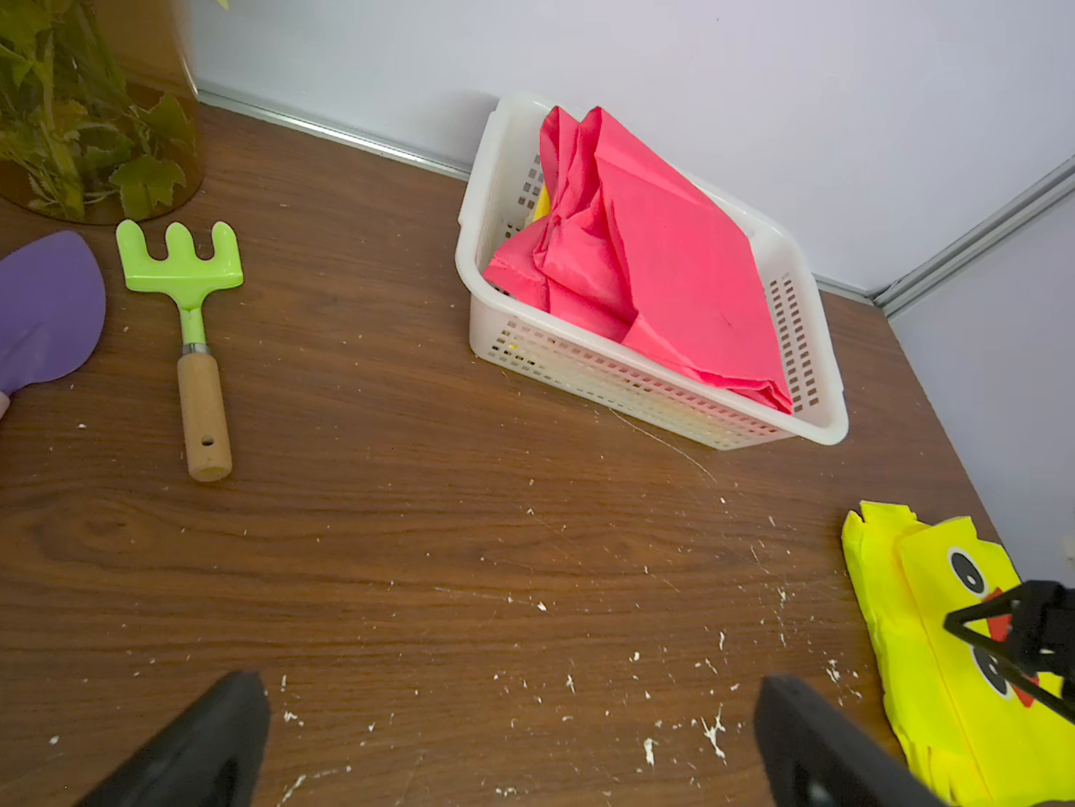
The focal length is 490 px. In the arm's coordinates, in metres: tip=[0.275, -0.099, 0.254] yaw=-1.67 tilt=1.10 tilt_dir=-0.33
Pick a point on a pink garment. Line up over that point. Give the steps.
Pink garment: pixel (638, 263)
Going straight down, the gripper lands at: (347, 722)
Offset right in the picture ~ 0.154 m
Offset up in the picture ~ 0.280 m
Picture right, in the arm's axes = (cos(yaw), sin(yaw)) = (cos(-1.67), sin(-1.67)) = (-0.099, -0.995)
Picture up, in the arm's axes = (-sin(yaw), cos(yaw)) = (0.995, -0.099)
Move = offset right * picture right + offset up * picture up = 0.154 * (-0.099, -0.995) + 0.280 * (0.995, -0.099) = (0.263, -0.181) m
Target = tip + move = (0.275, -0.099) + (0.263, -0.181) = (0.538, -0.280) m
Length of the move = sqrt(0.263**2 + (-0.181)**2) = 0.319 m
Lined up already (within 0.02 m)? 0.319 >= 0.02, so no
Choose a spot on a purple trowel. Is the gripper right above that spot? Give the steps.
Purple trowel: pixel (26, 319)
Going straight down, the gripper lands at: (347, 722)
Offset right in the picture ~ -0.232 m
Offset up in the picture ~ 0.202 m
Picture right, in the arm's axes = (cos(yaw), sin(yaw)) = (cos(-1.67), sin(-1.67)) = (-0.099, -0.995)
Picture up, in the arm's axes = (-sin(yaw), cos(yaw)) = (0.995, -0.099)
Move = offset right * picture right + offset up * picture up = -0.232 * (-0.099, -0.995) + 0.202 * (0.995, -0.099) = (0.224, 0.211) m
Target = tip + move = (0.275, -0.099) + (0.224, 0.211) = (0.499, 0.112) m
Length of the move = sqrt(0.224**2 + 0.211**2) = 0.308 m
Lined up (within 0.02 m)? 0.308 >= 0.02, so no
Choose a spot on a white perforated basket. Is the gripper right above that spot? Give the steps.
White perforated basket: pixel (677, 407)
Going straight down, the gripper lands at: (347, 722)
Offset right in the picture ~ 0.233 m
Offset up in the picture ~ 0.216 m
Picture right, in the arm's axes = (cos(yaw), sin(yaw)) = (cos(-1.67), sin(-1.67)) = (-0.099, -0.995)
Picture up, in the arm's axes = (-sin(yaw), cos(yaw)) = (0.995, -0.099)
Move = offset right * picture right + offset up * picture up = 0.233 * (-0.099, -0.995) + 0.216 * (0.995, -0.099) = (0.192, -0.253) m
Target = tip + move = (0.275, -0.099) + (0.192, -0.253) = (0.467, -0.352) m
Length of the move = sqrt(0.192**2 + (-0.253)**2) = 0.318 m
Lined up (within 0.02 m)? 0.318 >= 0.02, so no
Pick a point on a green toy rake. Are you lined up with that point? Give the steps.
Green toy rake: pixel (188, 276)
Going straight down, the gripper lands at: (347, 722)
Offset right in the picture ~ -0.157 m
Offset up in the picture ~ 0.254 m
Picture right, in the arm's axes = (cos(yaw), sin(yaw)) = (cos(-1.67), sin(-1.67)) = (-0.099, -0.995)
Picture up, in the arm's axes = (-sin(yaw), cos(yaw)) = (0.995, -0.099)
Move = offset right * picture right + offset up * picture up = -0.157 * (-0.099, -0.995) + 0.254 * (0.995, -0.099) = (0.268, 0.131) m
Target = tip + move = (0.275, -0.099) + (0.268, 0.131) = (0.543, 0.032) m
Length of the move = sqrt(0.268**2 + 0.131**2) = 0.298 m
Lined up (within 0.02 m)? 0.298 >= 0.02, so no
